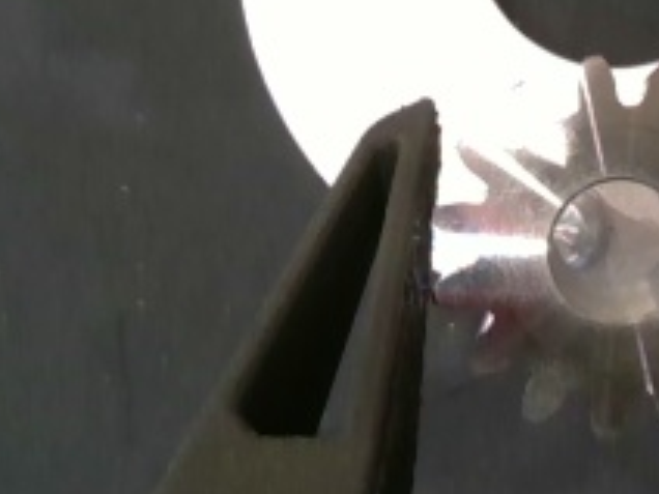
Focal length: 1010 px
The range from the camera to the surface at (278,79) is 186 millimetres.
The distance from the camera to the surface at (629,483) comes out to 180 millimetres.
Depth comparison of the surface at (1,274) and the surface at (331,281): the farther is the surface at (1,274).
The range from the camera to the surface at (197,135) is 197 millimetres.
